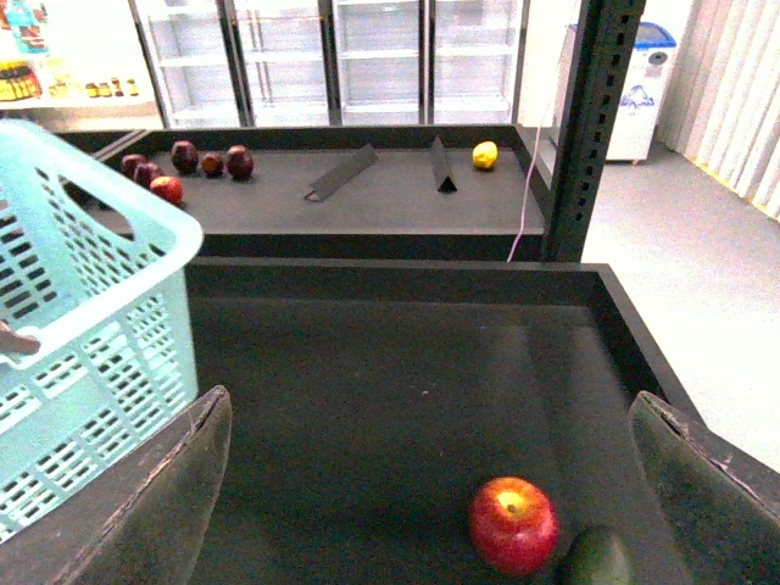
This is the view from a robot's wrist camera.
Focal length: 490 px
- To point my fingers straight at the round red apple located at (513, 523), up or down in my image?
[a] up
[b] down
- b
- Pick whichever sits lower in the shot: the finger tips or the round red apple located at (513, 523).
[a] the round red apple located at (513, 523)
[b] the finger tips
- a
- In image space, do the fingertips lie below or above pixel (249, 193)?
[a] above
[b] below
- b
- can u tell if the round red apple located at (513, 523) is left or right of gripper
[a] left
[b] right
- b
